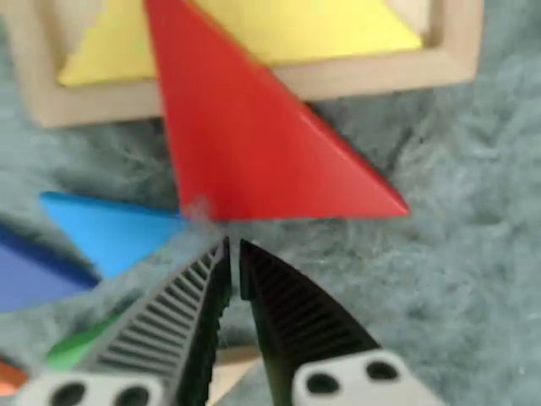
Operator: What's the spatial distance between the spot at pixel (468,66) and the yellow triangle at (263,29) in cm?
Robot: 5.6
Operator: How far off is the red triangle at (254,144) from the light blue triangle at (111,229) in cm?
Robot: 5.5
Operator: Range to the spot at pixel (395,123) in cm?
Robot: 11.5
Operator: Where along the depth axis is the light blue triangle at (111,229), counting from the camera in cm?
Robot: 12.2
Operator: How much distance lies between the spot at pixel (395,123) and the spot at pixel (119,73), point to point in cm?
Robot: 8.1
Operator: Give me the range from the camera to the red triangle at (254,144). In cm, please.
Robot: 10.5
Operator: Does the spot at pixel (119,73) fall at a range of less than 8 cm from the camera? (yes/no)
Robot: No
